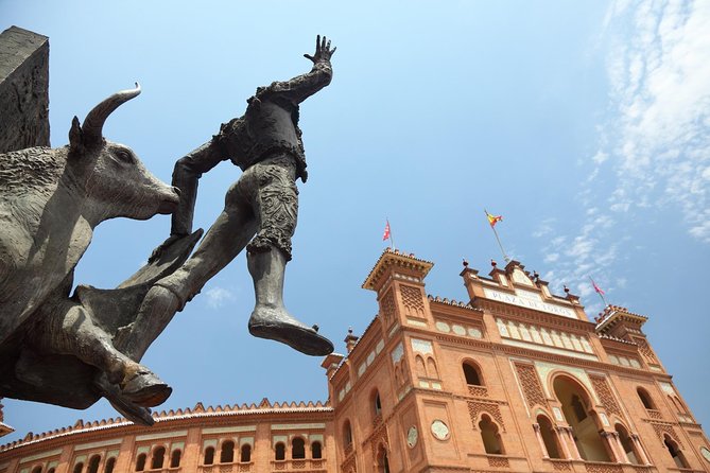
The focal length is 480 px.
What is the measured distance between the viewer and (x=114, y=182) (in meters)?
1.44

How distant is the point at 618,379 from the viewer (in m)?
20.4

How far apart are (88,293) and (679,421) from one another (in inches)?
989

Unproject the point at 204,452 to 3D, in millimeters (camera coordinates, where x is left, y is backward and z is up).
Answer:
(6626, -21078, -9496)

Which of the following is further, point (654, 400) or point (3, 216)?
point (654, 400)

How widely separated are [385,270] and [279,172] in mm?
18226

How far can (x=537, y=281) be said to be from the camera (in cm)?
2325

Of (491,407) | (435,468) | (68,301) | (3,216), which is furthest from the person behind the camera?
(491,407)

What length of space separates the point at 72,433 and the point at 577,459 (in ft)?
67.6

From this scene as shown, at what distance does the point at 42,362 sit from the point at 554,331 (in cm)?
2220

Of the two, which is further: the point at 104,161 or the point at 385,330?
the point at 385,330

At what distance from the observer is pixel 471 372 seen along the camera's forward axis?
18750 mm

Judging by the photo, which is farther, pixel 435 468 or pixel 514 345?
pixel 514 345

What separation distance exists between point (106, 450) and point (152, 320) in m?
23.8

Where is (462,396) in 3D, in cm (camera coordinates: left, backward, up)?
(-370, -1653, -551)

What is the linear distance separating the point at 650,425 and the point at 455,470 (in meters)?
10.2

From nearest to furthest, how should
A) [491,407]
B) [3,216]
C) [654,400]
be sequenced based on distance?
[3,216], [491,407], [654,400]

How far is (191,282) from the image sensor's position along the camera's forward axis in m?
1.58

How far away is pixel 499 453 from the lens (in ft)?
54.2

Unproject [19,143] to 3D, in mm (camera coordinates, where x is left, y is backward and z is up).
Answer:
(1120, -1601, 310)

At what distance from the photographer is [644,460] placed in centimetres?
1750

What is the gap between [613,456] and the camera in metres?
17.4

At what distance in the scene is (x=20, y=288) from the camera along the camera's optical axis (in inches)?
43.5
